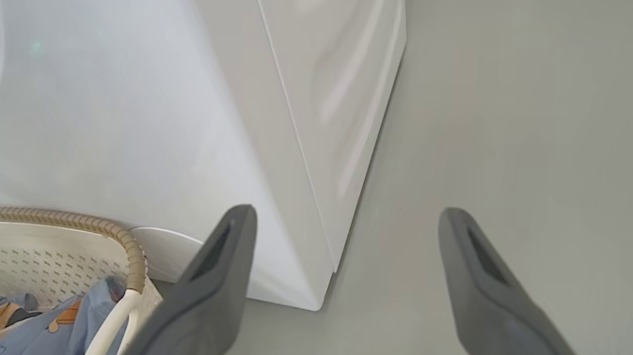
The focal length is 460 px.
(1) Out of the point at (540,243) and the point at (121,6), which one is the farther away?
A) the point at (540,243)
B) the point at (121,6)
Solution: A
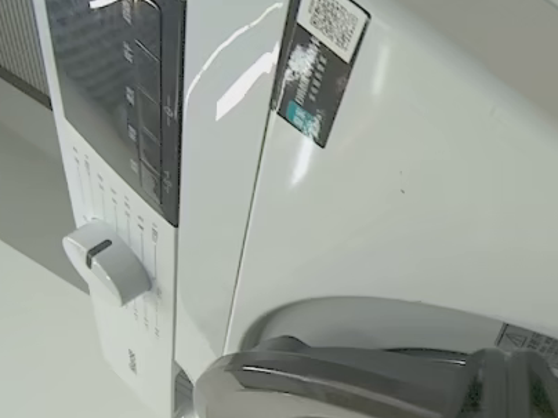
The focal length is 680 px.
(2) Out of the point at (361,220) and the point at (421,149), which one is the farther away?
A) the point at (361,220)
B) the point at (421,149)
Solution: A
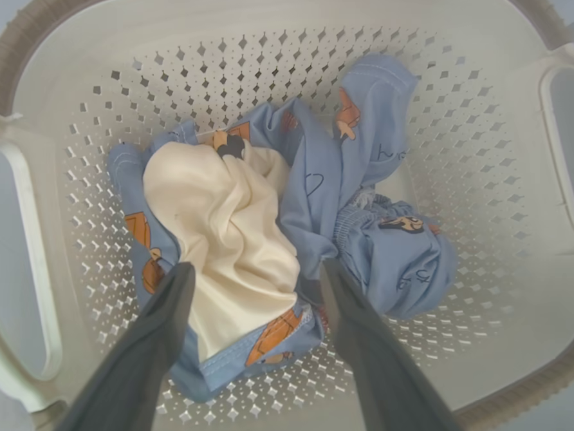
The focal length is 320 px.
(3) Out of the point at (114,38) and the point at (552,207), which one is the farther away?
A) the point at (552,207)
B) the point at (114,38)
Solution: A
